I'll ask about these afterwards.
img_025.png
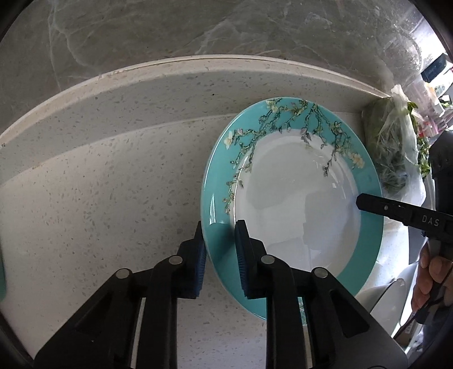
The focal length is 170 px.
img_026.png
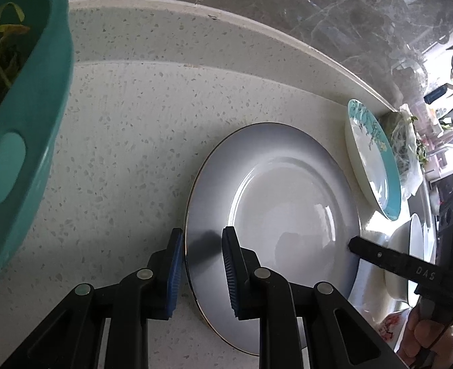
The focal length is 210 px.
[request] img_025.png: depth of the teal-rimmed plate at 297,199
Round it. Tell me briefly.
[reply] About 6 in from the camera.
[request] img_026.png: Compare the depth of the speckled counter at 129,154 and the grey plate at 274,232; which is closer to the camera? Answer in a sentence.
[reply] The speckled counter is nearer.
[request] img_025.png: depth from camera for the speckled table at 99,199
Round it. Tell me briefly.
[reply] 4 in.
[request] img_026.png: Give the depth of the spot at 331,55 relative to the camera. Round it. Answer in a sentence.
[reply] It's roughly 9 in from the lens.
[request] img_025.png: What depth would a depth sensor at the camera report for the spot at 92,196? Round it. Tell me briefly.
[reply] Approximately 4 in.
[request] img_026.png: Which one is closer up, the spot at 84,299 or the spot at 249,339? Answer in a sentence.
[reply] The spot at 84,299 sits closer.
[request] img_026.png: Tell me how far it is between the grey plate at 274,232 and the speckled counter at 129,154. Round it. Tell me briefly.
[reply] roughly 5 in
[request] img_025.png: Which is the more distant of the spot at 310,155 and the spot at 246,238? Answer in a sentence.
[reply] The spot at 310,155, it's more distant.
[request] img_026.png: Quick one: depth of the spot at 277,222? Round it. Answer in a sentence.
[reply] The spot at 277,222 sits about 7 in away.
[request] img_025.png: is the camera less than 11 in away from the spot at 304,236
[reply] Yes
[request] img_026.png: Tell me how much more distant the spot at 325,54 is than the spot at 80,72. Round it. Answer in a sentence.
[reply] That's about 4 in.
